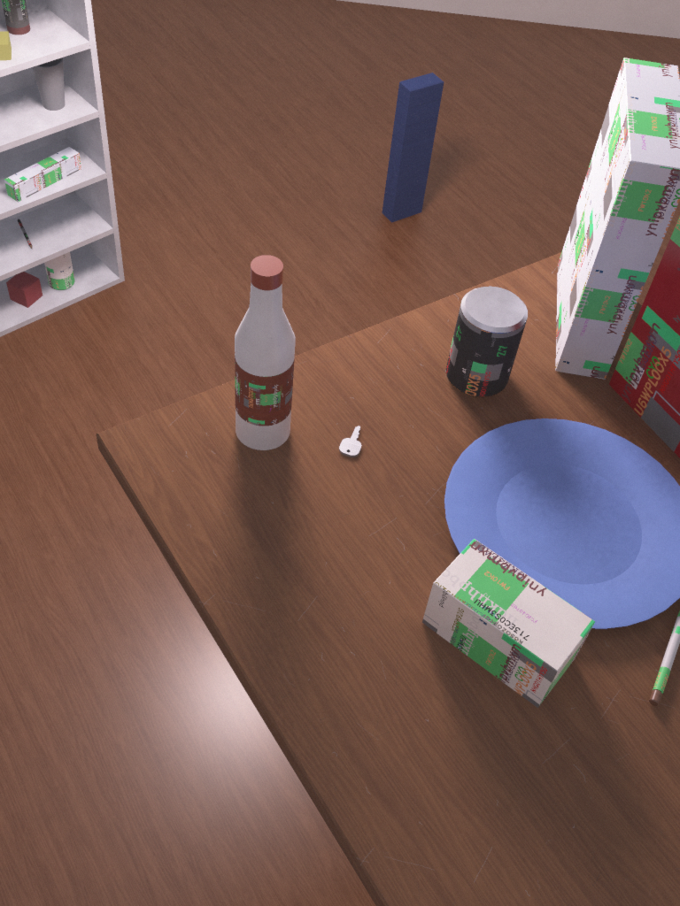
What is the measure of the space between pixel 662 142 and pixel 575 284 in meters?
0.202

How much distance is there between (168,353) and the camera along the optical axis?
2413 mm

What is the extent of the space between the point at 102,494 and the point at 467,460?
126.4 centimetres

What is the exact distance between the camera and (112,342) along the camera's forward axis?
95.33 inches

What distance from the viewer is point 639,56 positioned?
11.608 feet

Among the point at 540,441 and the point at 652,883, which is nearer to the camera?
the point at 652,883

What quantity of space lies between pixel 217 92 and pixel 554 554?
259.6 centimetres

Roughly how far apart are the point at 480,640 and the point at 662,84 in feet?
2.035

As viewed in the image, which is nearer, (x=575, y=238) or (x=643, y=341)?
(x=643, y=341)

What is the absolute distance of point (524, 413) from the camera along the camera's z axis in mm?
1121

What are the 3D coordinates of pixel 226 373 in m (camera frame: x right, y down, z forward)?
(-0.277, -0.193, 2.385)

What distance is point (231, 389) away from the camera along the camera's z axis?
1110 millimetres

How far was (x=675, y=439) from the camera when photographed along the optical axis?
3.580 feet

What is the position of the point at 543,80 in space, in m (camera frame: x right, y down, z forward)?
(0.702, -1.289, 3.380)

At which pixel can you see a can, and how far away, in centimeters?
(485, 341), 105.9 centimeters

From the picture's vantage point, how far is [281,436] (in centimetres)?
105.2

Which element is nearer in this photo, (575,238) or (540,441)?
(540,441)

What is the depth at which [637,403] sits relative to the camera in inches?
44.31

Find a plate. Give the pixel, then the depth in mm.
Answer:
(573, 515), 1028 mm
